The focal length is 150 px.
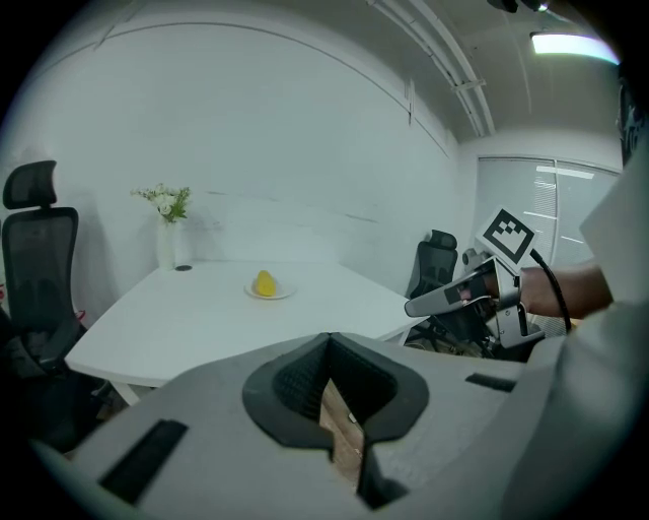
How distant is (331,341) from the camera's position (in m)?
0.097

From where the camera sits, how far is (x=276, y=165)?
26.57 inches

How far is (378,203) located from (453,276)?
173.4 cm

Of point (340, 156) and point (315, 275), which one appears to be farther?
point (340, 156)

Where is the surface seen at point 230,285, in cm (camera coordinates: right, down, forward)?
(-30.5, 8.5, 44.5)

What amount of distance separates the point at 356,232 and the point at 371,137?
0.693m

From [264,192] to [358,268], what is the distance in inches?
30.69

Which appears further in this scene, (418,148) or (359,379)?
(418,148)

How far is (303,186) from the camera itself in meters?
0.768

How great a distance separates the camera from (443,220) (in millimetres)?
1638

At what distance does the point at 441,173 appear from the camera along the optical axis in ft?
4.677

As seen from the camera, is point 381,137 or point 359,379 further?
point 381,137

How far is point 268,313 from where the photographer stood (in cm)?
35.1

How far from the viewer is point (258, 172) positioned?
2.116ft

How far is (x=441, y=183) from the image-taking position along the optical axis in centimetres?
146.0

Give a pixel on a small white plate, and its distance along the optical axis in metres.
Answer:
(282, 293), 0.461 metres

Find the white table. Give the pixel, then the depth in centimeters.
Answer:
[193, 317], 26.7 centimeters

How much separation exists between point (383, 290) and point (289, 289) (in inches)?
14.95

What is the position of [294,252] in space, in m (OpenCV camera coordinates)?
(-0.169, -0.039, 0.830)
